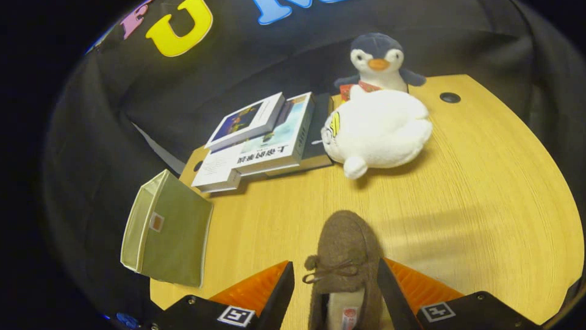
From the viewpoint, the green fabric box at (168,231) is farther than the spot at pixel (416,239) by approximately 129 mm.
How much farther the spot at pixel (222,100) is than the brown felt slipper at (342,280) from the camera: 565 mm.
With the wooden desk at (488,212) set to zero depth, the spot at pixel (182,283) sits at 136 mm.
